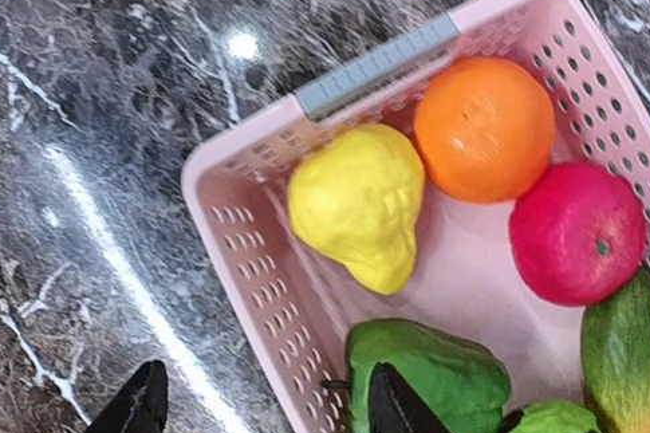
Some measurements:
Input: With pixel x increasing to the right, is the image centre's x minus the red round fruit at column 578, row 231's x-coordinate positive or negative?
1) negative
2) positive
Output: 1)
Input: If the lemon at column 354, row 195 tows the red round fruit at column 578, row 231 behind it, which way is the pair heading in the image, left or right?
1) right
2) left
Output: 2)
